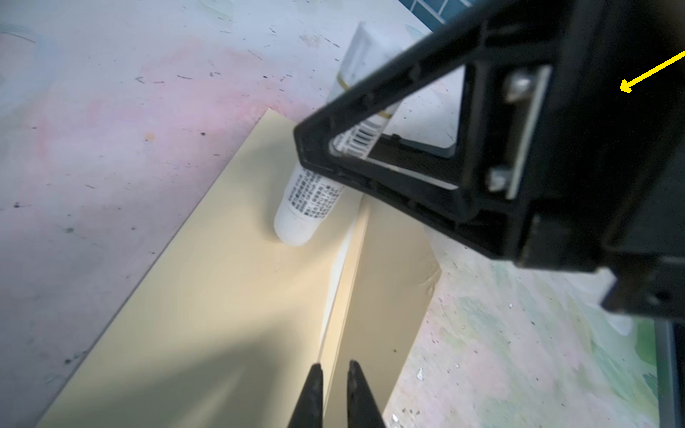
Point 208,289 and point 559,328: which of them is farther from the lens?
point 559,328

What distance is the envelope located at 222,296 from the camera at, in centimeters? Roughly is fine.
about 13 centimetres

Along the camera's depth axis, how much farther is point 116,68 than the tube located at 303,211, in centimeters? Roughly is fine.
about 7 centimetres

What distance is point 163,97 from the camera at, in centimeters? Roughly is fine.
about 18 centimetres

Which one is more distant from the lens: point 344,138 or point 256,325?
point 256,325

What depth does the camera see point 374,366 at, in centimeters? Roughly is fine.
about 14 centimetres

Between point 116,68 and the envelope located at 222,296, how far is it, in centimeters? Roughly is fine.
about 19 centimetres

